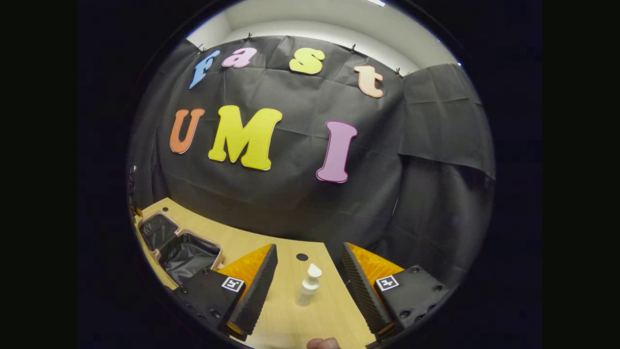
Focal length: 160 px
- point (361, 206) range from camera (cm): 83.5
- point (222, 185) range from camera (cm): 72.2
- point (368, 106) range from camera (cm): 69.5
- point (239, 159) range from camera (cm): 71.2
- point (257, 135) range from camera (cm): 68.9
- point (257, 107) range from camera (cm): 65.7
